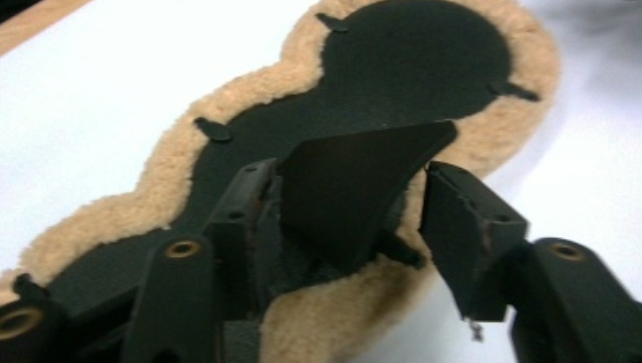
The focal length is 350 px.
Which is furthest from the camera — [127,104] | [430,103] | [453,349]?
[127,104]

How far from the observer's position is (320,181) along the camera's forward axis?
12.4cm

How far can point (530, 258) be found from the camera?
0.224 feet

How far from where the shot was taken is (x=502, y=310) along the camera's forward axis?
77 mm

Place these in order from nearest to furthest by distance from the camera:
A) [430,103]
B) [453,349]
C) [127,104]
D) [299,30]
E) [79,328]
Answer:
[79,328] < [453,349] < [430,103] < [299,30] < [127,104]

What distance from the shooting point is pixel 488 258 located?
7.3 cm

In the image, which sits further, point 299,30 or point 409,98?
point 299,30

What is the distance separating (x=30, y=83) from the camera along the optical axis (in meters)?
0.234

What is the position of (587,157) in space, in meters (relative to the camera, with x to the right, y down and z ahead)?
(0.123, -0.011, 0.162)

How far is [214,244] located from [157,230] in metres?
0.078

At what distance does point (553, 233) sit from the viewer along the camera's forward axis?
5.79 inches

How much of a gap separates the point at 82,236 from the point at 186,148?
5.2 cm

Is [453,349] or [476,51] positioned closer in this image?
[453,349]

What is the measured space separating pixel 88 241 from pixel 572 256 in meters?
0.154

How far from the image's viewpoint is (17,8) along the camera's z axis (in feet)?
4.484

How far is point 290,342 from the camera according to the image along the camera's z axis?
0.109 meters

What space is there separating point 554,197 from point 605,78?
0.082 metres

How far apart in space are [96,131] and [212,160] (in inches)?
4.06

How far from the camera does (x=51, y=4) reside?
289 millimetres

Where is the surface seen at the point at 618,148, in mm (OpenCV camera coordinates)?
(138, -15, 163)

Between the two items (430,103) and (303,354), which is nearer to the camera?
(303,354)

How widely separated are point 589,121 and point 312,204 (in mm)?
149

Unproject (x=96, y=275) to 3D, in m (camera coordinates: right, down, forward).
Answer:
(-0.083, 0.035, 0.131)
